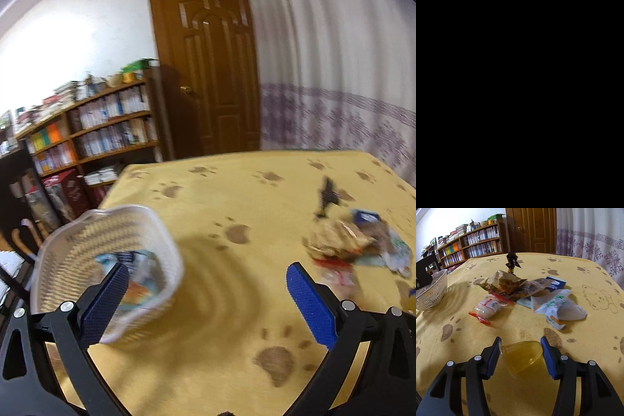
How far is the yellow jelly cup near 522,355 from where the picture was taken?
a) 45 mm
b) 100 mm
b)
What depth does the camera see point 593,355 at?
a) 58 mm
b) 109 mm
b)
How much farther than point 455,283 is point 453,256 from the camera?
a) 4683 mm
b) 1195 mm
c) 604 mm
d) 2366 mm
b)
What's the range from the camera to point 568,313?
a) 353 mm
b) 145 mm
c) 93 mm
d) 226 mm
b)
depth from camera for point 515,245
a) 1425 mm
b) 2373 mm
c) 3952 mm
a)
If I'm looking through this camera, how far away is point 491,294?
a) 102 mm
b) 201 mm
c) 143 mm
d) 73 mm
b)
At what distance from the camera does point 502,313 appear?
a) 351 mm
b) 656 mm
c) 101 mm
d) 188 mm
d)
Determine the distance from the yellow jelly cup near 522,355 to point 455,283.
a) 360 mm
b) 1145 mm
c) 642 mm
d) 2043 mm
a)
